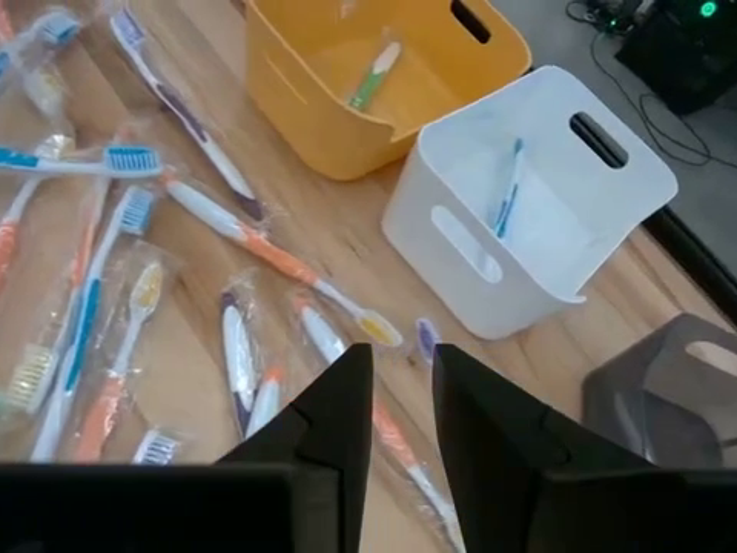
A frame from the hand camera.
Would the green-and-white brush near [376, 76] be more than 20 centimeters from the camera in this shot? Yep
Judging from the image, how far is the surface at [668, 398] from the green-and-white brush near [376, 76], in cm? Best guess: 33.9 centimeters.
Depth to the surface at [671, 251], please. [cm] Looks like 46.6 centimeters.
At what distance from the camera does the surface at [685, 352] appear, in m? Roughly 0.332 meters from the viewpoint.
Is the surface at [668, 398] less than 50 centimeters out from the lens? Yep
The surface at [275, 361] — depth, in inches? The camera is 11.1 inches from the surface at [275, 361].
